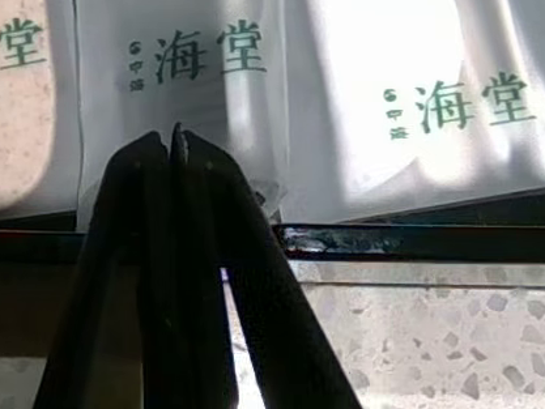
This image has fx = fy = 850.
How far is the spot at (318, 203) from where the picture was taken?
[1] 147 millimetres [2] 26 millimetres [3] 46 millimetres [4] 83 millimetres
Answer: [1] 147 millimetres
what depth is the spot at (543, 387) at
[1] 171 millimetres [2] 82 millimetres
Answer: [1] 171 millimetres
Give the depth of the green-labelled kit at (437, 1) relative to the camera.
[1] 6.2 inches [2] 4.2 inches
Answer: [1] 6.2 inches
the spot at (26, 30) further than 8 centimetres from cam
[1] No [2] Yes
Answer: [2] Yes
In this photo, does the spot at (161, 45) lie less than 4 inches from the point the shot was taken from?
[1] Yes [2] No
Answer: [2] No
